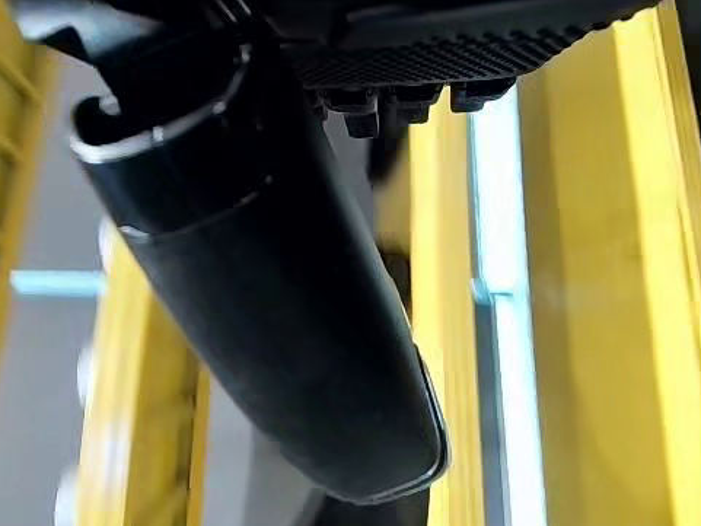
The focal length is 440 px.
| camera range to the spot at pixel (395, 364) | 88 millimetres |
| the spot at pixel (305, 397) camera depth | 81 millimetres |
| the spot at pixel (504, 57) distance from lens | 65 millimetres |
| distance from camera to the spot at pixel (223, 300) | 68 millimetres |
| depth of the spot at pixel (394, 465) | 100 millimetres |
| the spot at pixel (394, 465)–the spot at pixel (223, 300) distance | 59 millimetres |
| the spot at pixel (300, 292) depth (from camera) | 70 millimetres |
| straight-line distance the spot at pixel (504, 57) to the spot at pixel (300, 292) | 48 millimetres |
